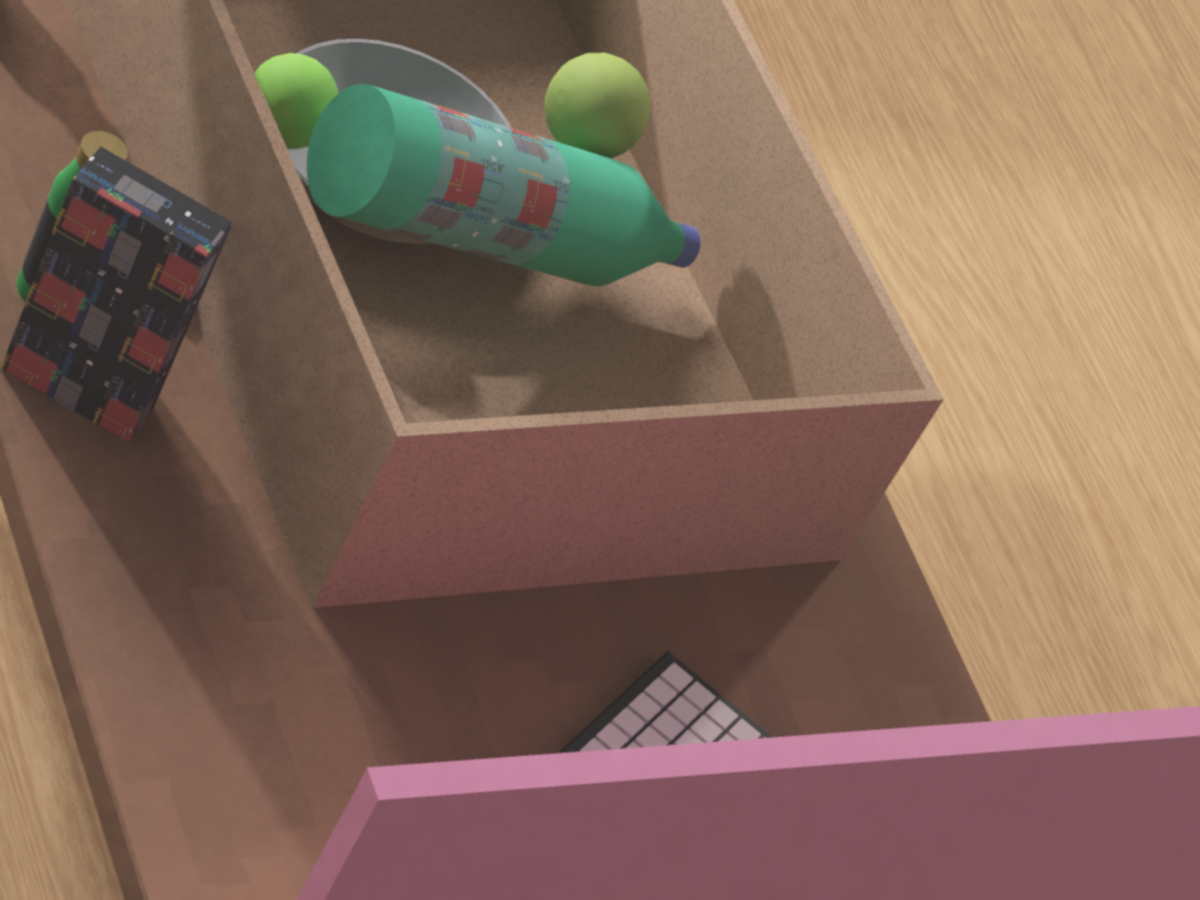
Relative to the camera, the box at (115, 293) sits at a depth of 8.1 ft.
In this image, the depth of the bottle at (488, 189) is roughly 8.6 ft.
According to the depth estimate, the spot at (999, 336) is 13.1 ft from the camera.
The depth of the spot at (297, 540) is 8.3 ft.
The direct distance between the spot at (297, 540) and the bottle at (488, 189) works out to 0.9 ft.
